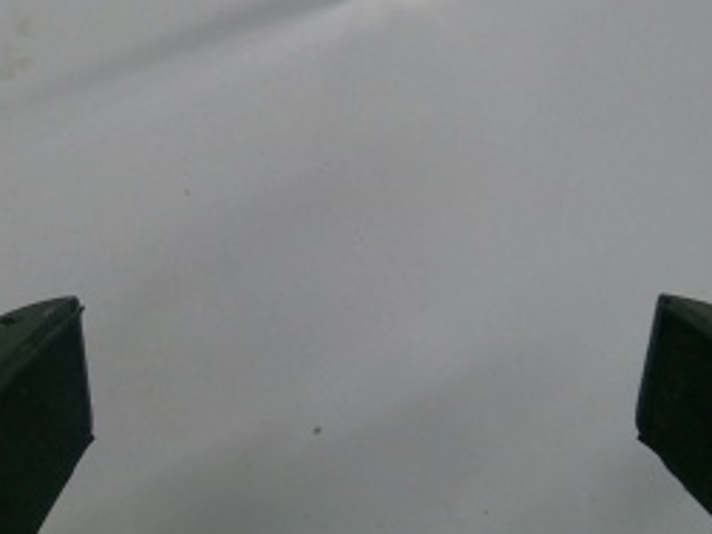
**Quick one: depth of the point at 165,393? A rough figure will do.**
14 cm

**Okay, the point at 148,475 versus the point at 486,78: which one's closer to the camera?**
The point at 148,475

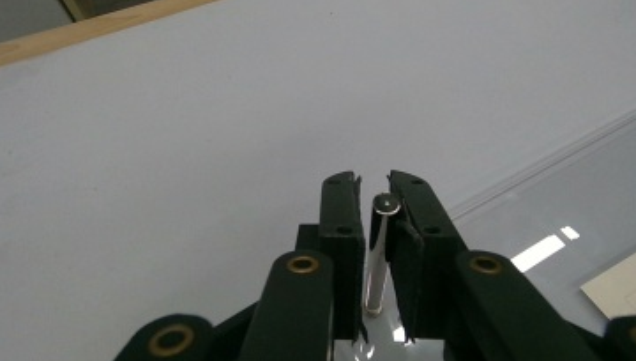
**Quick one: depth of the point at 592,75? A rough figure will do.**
20 cm

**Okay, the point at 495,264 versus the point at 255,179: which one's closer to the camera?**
The point at 495,264

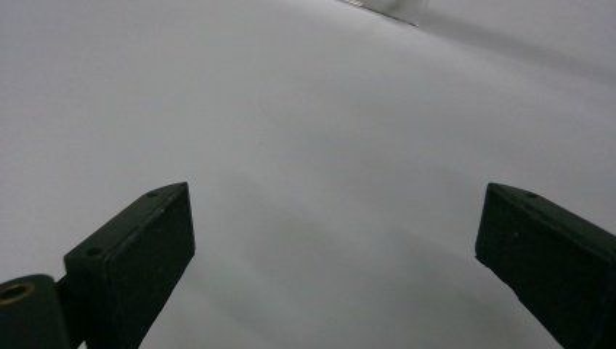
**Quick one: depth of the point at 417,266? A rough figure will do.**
12 cm

